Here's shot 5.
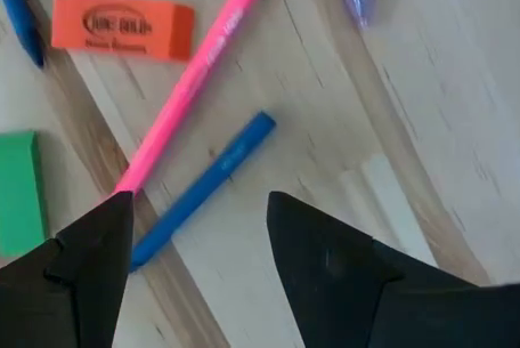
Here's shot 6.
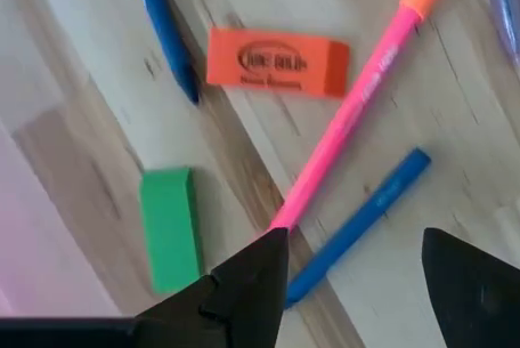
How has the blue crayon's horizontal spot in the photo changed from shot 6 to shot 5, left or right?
Left

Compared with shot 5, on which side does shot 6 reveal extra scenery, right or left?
Left

